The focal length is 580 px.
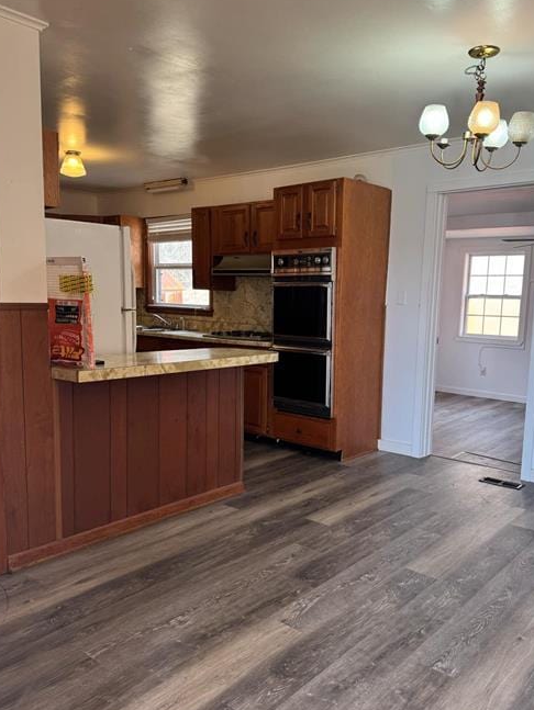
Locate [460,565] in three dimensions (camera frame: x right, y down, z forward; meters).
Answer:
(0.98, 1.07, 2.88)

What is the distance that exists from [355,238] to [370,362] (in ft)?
3.41

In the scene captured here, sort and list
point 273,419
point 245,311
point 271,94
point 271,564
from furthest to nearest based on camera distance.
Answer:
point 245,311 > point 273,419 > point 271,94 > point 271,564

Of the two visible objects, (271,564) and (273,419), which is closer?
(271,564)

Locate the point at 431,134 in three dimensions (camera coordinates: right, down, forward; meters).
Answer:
(0.80, -1.07, 2.83)

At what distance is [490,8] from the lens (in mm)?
2376

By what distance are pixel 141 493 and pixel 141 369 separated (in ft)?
2.76

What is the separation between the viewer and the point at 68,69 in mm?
3188

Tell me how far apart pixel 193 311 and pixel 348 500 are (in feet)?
11.2

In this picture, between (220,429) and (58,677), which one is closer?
(58,677)

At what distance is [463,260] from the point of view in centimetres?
790

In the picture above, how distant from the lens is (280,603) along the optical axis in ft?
8.26

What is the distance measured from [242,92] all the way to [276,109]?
35 centimetres

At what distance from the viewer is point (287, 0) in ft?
7.77

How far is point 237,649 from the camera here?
2.19 m

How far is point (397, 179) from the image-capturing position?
4.74 m

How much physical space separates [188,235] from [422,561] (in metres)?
4.64

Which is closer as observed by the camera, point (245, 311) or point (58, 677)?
point (58, 677)

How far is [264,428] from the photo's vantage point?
5.05 m

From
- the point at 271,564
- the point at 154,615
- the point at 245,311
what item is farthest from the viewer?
the point at 245,311

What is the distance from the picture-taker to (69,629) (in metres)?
2.31

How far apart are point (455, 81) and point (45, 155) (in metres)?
2.22

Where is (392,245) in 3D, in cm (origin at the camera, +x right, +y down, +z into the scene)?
(104, -91, 481)
